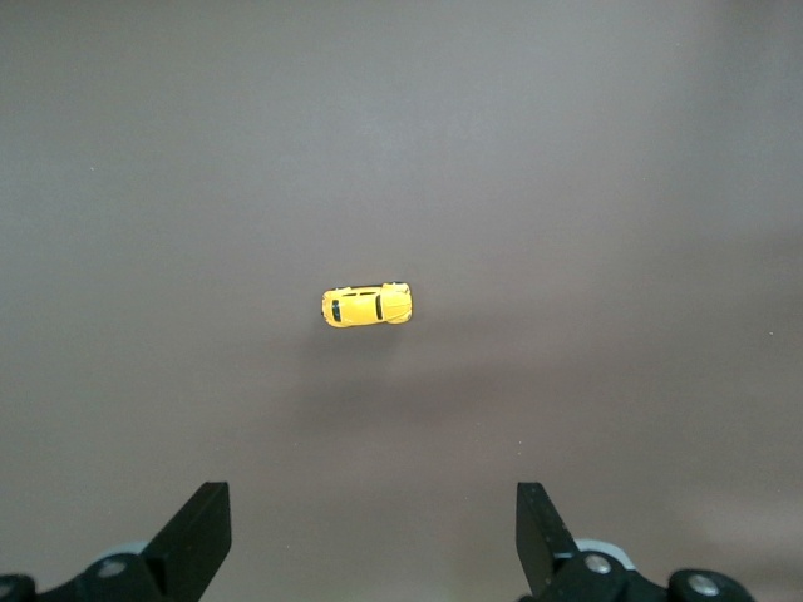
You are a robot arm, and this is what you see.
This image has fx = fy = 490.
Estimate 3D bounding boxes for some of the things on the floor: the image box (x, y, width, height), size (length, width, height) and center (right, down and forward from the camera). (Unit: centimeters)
1. yellow toy car: [321, 282, 92, 45]; [10.3, 4.4, 3.4]; [-3.9, 0.2, 57.3] cm

